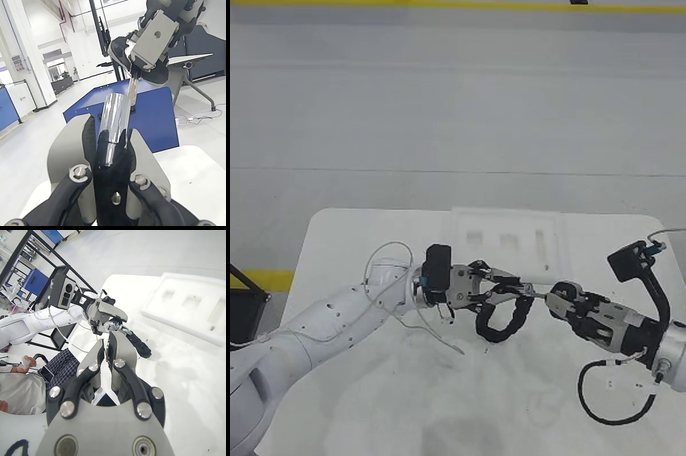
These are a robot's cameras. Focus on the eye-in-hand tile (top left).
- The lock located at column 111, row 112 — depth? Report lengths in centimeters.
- ~12.8 centimeters
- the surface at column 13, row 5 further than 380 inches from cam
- no
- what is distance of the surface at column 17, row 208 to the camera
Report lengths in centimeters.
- ~152.6 centimeters
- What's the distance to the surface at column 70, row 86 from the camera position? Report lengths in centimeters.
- ~782.3 centimeters
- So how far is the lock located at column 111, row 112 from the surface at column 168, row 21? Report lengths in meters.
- ~0.094 meters
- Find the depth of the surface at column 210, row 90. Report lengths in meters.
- ~3.457 meters
